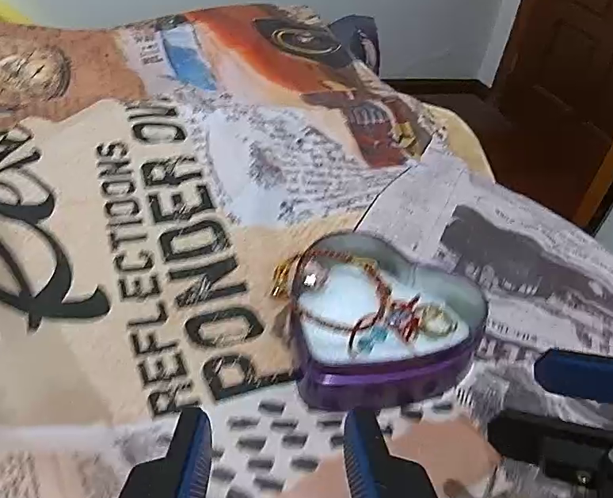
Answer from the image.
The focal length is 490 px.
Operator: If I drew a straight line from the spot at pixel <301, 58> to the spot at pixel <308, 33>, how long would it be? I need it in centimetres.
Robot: It's about 8.4 cm.
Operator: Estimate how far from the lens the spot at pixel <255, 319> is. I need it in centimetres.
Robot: About 25.4 cm.
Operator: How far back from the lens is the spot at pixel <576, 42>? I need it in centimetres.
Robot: The camera is 164.0 cm from the spot at pixel <576, 42>.
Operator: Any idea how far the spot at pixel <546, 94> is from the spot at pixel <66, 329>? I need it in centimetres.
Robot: Around 212.8 cm, point to point.
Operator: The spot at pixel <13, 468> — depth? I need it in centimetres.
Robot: Roughly 13.9 cm.
